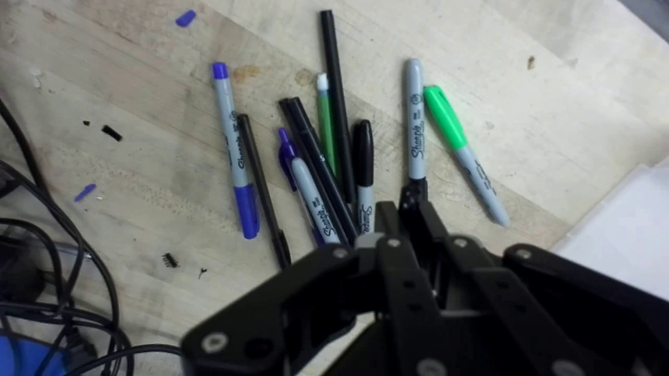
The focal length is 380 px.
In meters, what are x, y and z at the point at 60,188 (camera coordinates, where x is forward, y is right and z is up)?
(0.299, -0.215, 0.001)

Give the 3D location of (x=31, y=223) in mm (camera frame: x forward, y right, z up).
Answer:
(297, -237, -27)

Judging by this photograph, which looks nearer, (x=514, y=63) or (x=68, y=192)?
(x=514, y=63)

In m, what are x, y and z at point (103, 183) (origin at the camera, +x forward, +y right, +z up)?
(0.297, -0.181, 0.005)

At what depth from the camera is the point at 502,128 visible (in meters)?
0.28

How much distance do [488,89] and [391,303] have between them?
22.1 cm

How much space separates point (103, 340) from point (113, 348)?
13 millimetres

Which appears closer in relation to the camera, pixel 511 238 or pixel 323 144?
pixel 323 144

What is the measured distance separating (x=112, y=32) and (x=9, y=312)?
248 mm

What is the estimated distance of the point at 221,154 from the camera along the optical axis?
286mm

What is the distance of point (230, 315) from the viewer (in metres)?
0.09

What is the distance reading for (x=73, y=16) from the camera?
242 mm

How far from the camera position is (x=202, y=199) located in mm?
305

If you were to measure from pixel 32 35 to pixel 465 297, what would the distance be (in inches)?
11.79

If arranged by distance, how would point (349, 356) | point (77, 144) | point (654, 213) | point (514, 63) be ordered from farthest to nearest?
point (654, 213)
point (77, 144)
point (514, 63)
point (349, 356)

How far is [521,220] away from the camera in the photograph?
0.32 metres

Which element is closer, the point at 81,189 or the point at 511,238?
the point at 81,189

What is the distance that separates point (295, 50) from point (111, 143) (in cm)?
15.3

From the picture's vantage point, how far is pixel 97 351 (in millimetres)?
373

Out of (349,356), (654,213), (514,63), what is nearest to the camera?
(349,356)

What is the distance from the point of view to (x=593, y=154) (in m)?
0.29

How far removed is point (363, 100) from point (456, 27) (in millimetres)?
75

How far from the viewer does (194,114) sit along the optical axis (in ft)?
0.89
